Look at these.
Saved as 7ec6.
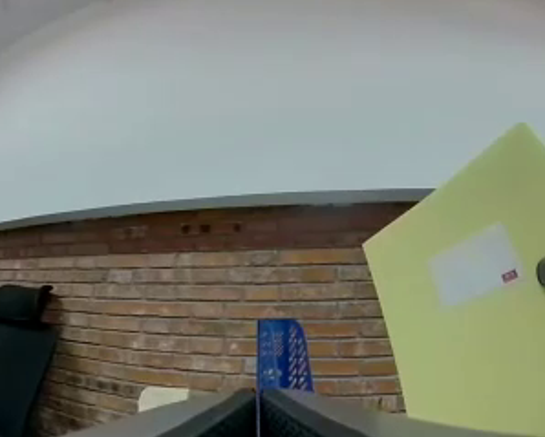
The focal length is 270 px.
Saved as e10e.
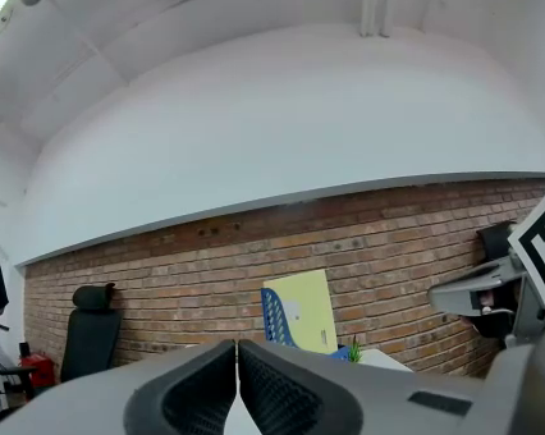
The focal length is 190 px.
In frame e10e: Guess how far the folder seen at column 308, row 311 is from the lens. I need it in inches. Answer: 18.1
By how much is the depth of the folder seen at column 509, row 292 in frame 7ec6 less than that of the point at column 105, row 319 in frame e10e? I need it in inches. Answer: 19.3
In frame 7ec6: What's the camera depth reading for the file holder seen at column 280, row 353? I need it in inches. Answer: 23.9
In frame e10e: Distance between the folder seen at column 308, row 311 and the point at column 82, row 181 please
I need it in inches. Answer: 66.0
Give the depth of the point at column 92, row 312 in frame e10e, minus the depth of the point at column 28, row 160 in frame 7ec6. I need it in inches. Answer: -13.2
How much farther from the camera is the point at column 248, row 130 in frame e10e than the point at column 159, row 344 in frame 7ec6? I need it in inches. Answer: 5.3
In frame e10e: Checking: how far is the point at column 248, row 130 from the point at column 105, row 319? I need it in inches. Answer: 49.1
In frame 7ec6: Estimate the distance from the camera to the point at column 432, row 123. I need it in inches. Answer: 34.3
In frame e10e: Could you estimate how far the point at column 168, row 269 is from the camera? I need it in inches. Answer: 34.7
